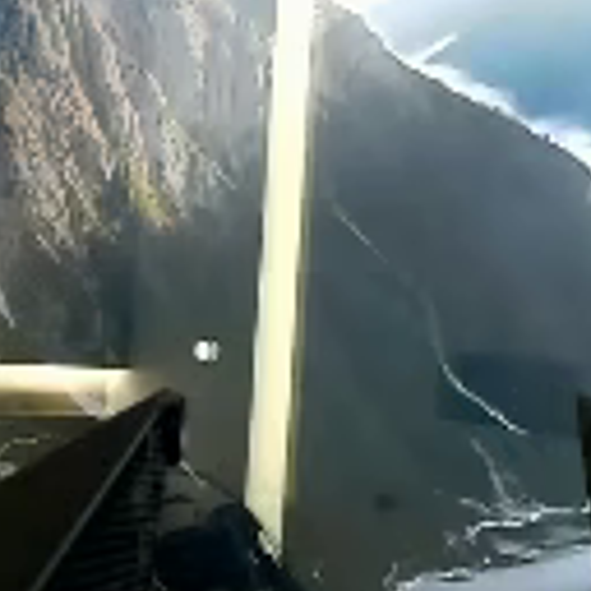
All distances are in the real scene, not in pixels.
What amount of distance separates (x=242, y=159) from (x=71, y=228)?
7.19 inches

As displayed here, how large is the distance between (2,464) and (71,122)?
0.273 m

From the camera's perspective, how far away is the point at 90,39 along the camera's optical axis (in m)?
0.791

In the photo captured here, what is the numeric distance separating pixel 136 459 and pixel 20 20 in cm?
78.4

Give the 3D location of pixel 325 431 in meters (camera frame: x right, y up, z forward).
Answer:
(0.017, -0.078, 0.608)

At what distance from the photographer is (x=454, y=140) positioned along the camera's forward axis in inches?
22.16

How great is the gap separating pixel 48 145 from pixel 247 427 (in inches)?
12.06

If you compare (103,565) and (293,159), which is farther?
(293,159)

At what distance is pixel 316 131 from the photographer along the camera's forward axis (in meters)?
0.630

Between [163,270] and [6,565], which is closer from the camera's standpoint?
[6,565]

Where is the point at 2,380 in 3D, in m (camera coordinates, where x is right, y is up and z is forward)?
(-0.234, -0.068, 0.836)

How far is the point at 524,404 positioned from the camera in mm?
525

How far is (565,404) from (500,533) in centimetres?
7.3

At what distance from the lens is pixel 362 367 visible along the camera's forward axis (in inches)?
23.39

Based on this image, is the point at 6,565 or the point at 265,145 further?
the point at 265,145

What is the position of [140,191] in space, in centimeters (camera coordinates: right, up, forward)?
(-10.8, 7.3, 73.8)

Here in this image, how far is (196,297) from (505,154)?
23.9 centimetres

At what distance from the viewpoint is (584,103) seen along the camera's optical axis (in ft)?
1.689

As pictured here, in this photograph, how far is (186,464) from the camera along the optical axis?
682 mm

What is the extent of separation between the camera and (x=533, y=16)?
53.7cm

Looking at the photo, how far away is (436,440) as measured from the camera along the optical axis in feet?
1.827
